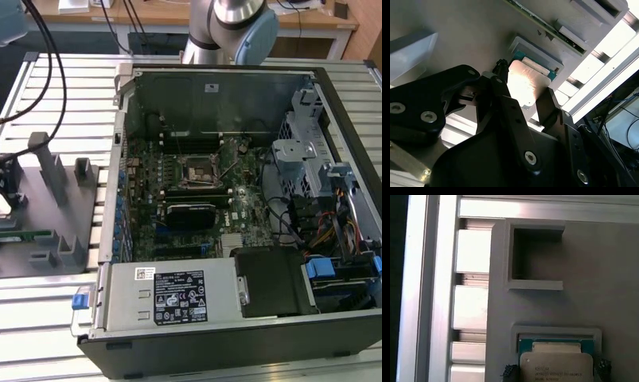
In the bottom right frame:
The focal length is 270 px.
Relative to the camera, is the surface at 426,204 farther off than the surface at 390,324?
No.

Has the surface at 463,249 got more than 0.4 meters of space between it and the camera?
No.

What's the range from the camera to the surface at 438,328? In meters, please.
Roughly 0.196 meters from the viewpoint.

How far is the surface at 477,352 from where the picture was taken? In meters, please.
0.193 meters.

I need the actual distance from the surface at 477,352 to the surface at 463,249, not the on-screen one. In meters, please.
Around 0.074 meters, point to point.

